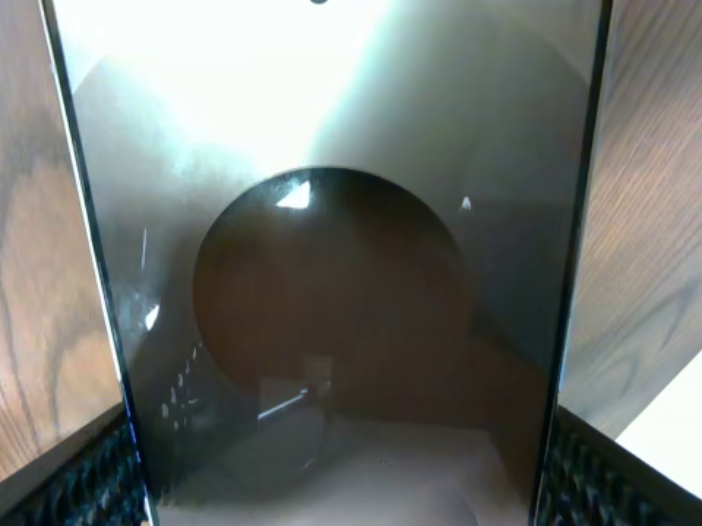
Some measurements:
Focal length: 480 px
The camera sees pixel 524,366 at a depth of 3.2 inches.
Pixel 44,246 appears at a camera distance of 9.1 inches.
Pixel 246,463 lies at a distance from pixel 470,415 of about 1.7 inches.
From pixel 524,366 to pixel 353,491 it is 1.6 inches.
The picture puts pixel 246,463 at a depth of 3.5 inches.
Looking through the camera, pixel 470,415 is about 3.4 inches away.
